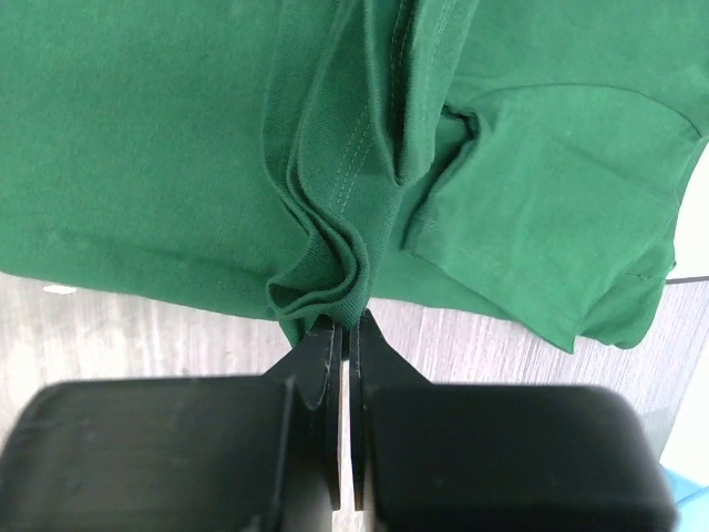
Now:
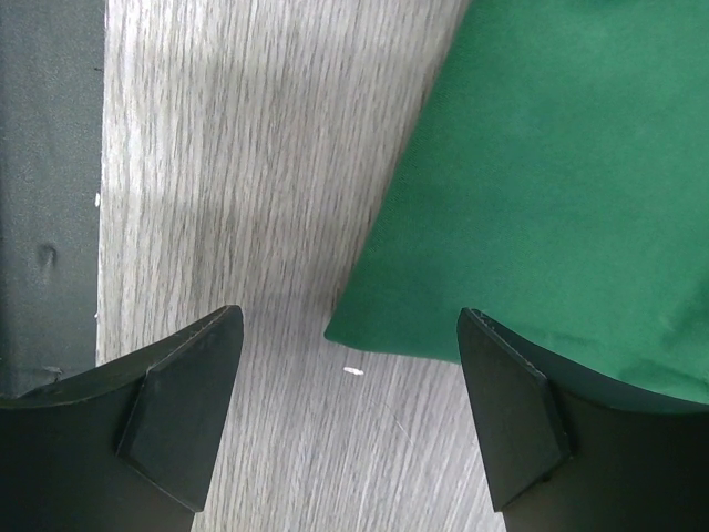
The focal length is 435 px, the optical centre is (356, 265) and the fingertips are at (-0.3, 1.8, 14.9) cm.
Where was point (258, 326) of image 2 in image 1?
out of view
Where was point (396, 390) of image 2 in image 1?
[119, 306]
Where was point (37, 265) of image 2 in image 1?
out of view
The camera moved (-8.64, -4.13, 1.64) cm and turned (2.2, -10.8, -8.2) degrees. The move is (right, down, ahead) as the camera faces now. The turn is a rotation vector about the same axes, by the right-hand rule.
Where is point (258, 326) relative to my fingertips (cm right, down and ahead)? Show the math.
In image 1: out of view, so can't triangulate
Depth by eye ~ 16.4 cm
Right of the camera = (x - centre x) * depth / focal length = (258 - 356) * 16.4 / 435 = -3.7 cm
Down from the camera = (y - centre y) * depth / focal length = (326 - 265) * 16.4 / 435 = 2.3 cm
Offset = (right, down, depth) - fingertips = (-3.7, 2.3, 16.4) - (-0.3, 1.8, 14.9) = (-3.4, 0.5, 1.5) cm
Between the fingers? maybe
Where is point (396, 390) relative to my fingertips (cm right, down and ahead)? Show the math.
In image 1: (119, 306)
Lens distortion: small
Corrected for the turn = (119, 306) rotated by (-2.2, 10.8, 8.2) degrees = (212, 293)
Shift in x = 212 - 396 = -184 px
Pixels from centre = 212 - 356 = -144 px
Depth = (focal length * move right - pixels from centre * move ahead) / shift = (435 * (-8.64) - (-144) * 1.64) / (-184) = (-3758.4 - (-236.16)) / (-184) = -3522.24 / (-184) = 19.1 cm
Right of the camera = (x - centre x) * depth / focal length = (396 - 356) * 19.1 / 435 = 1.8 cm
Down from the camera = (y - centre y) * depth / focal length = (390 - 265) * 19.1 / 435 = 5.5 cm
Offset = (right, down, depth) - fingertips = (1.8, 5.5, 19.1) - (-0.3, 1.8, 14.9) = (2.1, 3.7, 4.2) cm
Between the fingers? no
